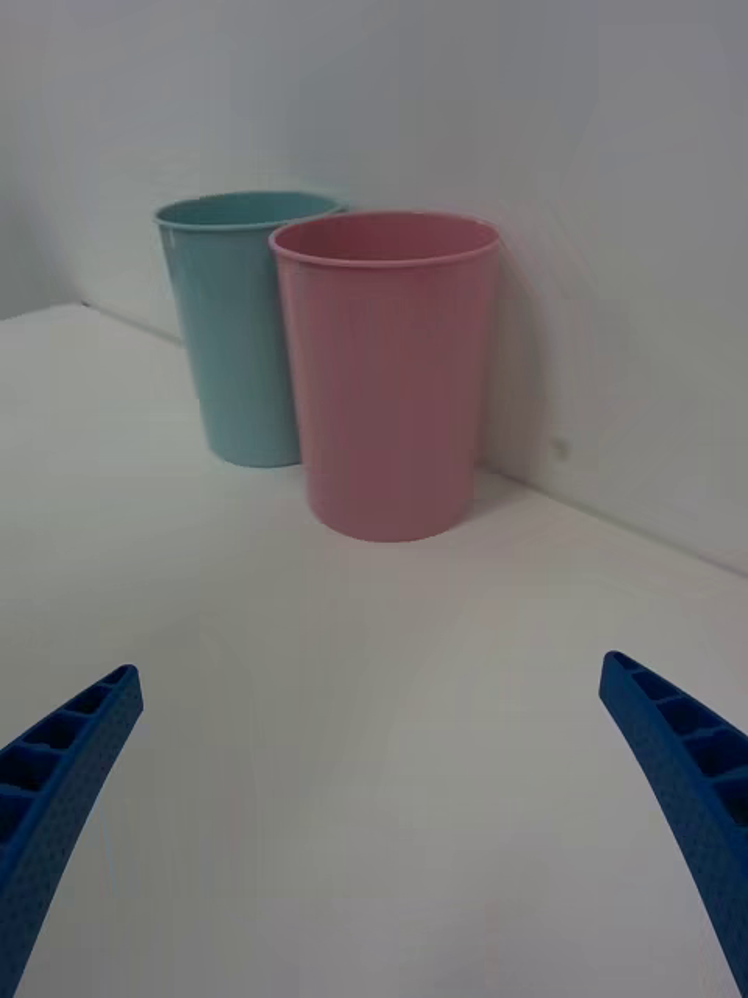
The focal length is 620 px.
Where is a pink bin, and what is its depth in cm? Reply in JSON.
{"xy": [388, 345], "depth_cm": 40.3}
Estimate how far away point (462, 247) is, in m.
0.476
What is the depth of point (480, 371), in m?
0.465
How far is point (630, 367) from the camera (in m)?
0.449
